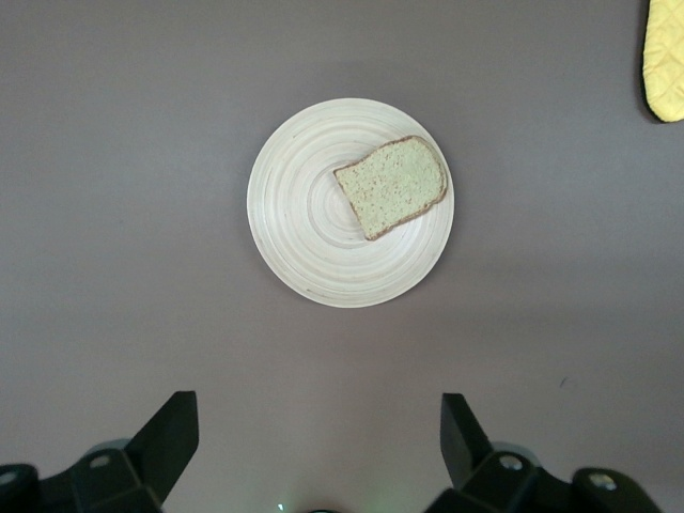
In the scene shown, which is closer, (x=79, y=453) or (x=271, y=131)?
(x=271, y=131)

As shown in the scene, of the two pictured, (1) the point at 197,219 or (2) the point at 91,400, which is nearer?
(1) the point at 197,219

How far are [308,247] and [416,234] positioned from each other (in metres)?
0.165

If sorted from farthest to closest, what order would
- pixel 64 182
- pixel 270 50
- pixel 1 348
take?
pixel 1 348, pixel 64 182, pixel 270 50

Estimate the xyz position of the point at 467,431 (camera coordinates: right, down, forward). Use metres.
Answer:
(0.036, 0.051, 0.122)

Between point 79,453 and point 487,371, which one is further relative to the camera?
point 79,453

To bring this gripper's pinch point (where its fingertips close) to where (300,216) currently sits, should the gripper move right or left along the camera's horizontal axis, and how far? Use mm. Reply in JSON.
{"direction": "left", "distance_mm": 58}

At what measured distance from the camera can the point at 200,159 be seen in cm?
64.4

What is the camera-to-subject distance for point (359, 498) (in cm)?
70.7

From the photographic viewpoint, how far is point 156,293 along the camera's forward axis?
67.5 centimetres

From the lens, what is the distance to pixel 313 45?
61.3 centimetres

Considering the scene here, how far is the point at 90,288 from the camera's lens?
67.9 cm

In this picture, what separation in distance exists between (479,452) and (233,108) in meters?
0.627

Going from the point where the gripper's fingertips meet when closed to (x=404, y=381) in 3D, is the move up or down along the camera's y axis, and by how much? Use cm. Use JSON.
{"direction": "down", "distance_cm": 13.3}

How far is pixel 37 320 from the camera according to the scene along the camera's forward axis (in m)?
0.691

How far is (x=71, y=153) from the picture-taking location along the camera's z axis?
2.132 ft

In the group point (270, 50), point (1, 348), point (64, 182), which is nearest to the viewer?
point (270, 50)

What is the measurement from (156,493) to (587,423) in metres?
0.734

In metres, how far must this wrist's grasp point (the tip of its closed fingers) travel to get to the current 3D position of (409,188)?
0.470

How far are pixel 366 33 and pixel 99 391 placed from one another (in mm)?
725

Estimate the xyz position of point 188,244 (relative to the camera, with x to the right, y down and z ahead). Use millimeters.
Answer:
(-251, -27, 663)

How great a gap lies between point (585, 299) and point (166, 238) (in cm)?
66.8

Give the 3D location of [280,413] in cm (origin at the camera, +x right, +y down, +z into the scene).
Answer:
(-10.9, 25.5, 69.3)

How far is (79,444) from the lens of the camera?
719mm

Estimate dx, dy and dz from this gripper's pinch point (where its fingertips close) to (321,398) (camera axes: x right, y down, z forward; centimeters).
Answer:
(-3.0, 16.5, 52.2)

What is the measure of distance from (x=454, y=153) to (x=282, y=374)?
1.463ft

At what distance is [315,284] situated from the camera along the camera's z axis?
2.093 feet
